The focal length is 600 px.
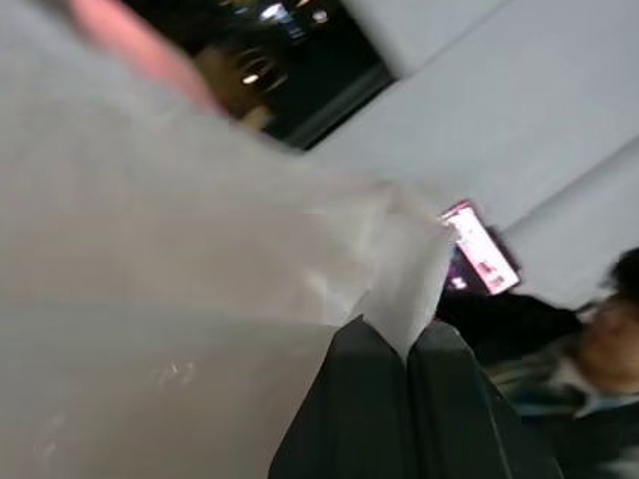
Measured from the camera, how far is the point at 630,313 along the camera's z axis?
85.0cm

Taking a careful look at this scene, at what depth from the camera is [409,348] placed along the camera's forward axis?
8.0 centimetres

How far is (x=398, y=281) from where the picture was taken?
91 mm

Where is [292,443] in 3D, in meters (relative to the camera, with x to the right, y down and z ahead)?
(-0.003, 0.024, 0.069)

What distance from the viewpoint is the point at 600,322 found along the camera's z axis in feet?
2.887

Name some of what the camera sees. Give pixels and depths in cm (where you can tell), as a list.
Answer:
- person [632,348]: 85.2 cm
- film [69,304]

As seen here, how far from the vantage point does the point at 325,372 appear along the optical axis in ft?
0.251

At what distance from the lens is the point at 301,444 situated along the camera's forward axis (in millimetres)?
68

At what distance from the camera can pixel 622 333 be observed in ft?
2.803

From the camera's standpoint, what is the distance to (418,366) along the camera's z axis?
2.97 inches

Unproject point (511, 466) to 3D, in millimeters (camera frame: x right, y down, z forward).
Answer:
(20, 24, 62)
